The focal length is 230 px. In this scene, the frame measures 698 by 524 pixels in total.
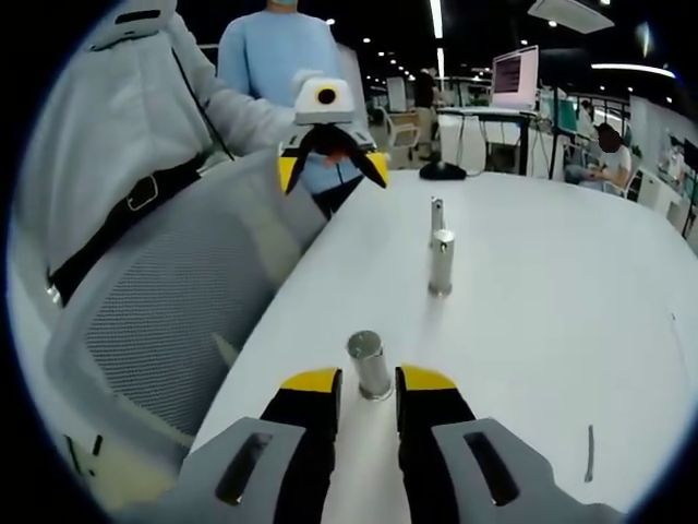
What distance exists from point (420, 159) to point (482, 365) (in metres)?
3.431

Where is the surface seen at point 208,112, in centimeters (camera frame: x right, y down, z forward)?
(-26.9, -26.8, 27.1)

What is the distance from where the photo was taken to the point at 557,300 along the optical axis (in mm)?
177

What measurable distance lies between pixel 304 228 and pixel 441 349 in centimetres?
26.5

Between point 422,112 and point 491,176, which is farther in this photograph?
point 422,112

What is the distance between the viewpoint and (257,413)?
0.146m

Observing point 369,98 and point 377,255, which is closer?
point 377,255

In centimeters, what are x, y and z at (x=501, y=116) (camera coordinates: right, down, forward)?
(38.9, -41.7, 45.5)

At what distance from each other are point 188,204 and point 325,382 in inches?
10.31

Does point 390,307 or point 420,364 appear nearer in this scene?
point 420,364

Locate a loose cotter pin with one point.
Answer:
(589, 453)

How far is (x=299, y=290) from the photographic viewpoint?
25.6 centimetres

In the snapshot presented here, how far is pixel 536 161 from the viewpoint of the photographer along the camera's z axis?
1.388m

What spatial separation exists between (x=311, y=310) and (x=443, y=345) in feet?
0.436

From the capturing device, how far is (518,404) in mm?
118

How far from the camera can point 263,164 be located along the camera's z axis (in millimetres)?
297

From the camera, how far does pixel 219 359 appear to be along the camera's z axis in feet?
0.698

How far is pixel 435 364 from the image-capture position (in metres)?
0.164
